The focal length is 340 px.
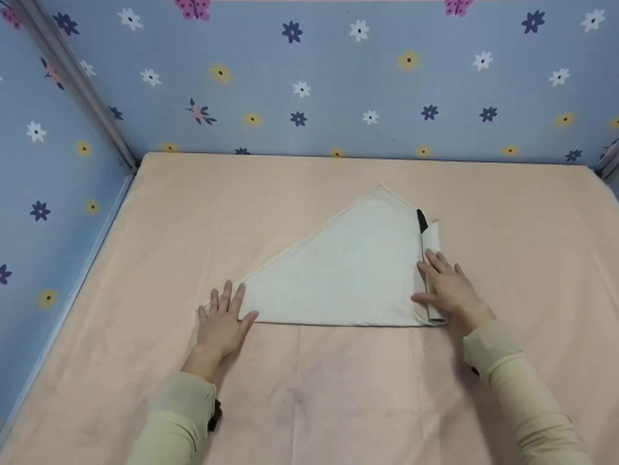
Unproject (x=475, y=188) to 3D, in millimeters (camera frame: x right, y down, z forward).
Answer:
(389, -104, 762)

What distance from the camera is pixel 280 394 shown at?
550mm

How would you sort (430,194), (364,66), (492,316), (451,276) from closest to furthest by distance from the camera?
1. (492,316)
2. (451,276)
3. (364,66)
4. (430,194)

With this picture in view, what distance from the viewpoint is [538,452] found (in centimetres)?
35.7

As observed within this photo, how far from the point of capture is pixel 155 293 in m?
0.668

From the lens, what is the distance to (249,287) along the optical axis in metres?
0.664

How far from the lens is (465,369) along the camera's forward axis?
1.782ft

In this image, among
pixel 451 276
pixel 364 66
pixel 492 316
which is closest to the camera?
pixel 492 316

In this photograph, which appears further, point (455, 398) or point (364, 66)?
point (364, 66)

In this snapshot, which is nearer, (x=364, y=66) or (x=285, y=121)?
(x=364, y=66)

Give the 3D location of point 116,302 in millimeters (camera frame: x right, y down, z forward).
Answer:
(-355, 130, 664)

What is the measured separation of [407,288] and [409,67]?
44.0cm

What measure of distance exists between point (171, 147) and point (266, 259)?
41.0 cm

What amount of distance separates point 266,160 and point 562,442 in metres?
0.763

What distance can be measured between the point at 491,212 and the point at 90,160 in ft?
2.941

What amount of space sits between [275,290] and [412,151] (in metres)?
0.474

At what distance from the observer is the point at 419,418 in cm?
50.9

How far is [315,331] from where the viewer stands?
1.978 ft

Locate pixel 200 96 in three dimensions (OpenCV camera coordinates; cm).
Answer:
(-23.4, -29.6, 77.0)

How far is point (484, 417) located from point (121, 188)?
919 millimetres

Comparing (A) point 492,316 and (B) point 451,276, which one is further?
(B) point 451,276

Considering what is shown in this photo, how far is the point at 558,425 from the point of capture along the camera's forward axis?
362 mm

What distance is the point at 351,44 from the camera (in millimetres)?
648
